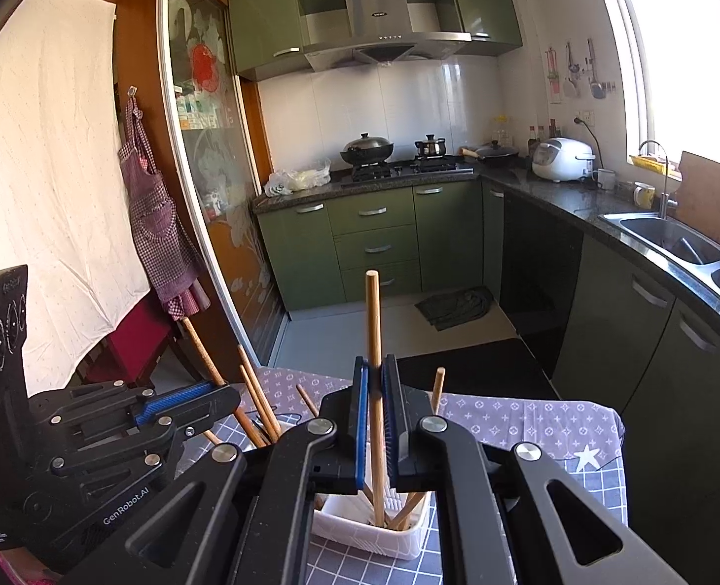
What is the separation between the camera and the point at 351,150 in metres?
1.606

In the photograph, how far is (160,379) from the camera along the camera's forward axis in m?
1.602

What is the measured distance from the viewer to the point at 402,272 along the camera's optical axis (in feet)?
5.980

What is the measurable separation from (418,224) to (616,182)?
1.115 metres

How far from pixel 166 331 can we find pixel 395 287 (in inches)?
52.89

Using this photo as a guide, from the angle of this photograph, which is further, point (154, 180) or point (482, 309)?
point (482, 309)

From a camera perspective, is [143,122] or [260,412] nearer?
[260,412]

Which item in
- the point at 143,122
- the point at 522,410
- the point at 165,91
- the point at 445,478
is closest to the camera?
the point at 445,478

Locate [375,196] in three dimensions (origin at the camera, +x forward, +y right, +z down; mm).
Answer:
(1579, 81, -517)

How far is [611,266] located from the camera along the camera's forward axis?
628mm

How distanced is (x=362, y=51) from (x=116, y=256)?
1.591 meters

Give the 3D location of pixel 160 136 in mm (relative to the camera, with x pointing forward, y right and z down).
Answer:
(881, -783, -606)

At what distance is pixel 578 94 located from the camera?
1026 mm

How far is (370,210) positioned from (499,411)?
1399 millimetres

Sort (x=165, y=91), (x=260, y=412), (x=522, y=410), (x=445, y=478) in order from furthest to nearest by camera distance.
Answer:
(x=165, y=91), (x=522, y=410), (x=260, y=412), (x=445, y=478)

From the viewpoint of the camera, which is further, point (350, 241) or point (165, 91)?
point (350, 241)

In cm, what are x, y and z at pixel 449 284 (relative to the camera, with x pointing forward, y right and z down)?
(187.0, 56.6, -5.4)

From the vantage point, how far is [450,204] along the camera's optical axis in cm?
159.5

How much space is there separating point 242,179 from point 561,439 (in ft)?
5.738

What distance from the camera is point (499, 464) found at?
2.61 inches

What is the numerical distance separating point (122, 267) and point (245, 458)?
1.230 m

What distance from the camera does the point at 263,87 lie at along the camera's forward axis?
66.48 inches

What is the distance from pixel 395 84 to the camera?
5.582ft
